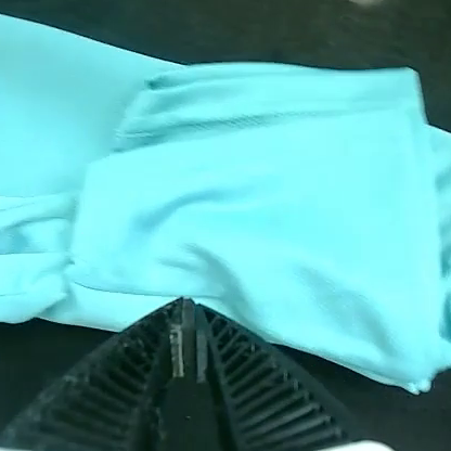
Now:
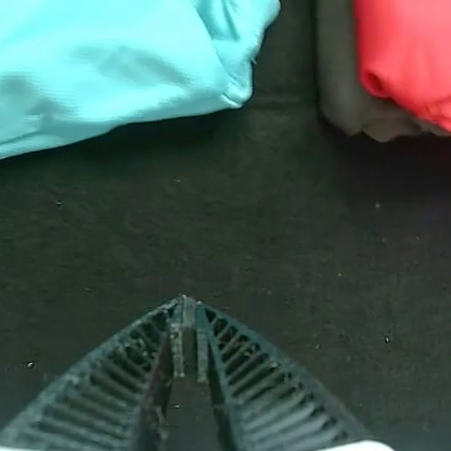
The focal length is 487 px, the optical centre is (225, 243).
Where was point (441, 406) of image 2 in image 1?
out of view
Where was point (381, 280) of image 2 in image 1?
out of view
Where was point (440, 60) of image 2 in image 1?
out of view
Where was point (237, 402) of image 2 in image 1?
on the gripper
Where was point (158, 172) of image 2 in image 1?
hidden
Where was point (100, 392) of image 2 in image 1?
on the gripper
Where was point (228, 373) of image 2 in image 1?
on the gripper
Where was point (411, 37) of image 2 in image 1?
out of view
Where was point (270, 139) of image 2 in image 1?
[436, 416]
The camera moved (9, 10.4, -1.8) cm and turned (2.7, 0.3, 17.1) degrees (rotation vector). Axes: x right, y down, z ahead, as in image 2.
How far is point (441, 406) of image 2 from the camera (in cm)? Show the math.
Match in image 1: out of view, so can't triangulate
Estimated depth ≈ 24.4 cm
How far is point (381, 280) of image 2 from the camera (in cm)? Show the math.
Match in image 1: out of view, so can't triangulate
Estimated depth ≈ 23.8 cm
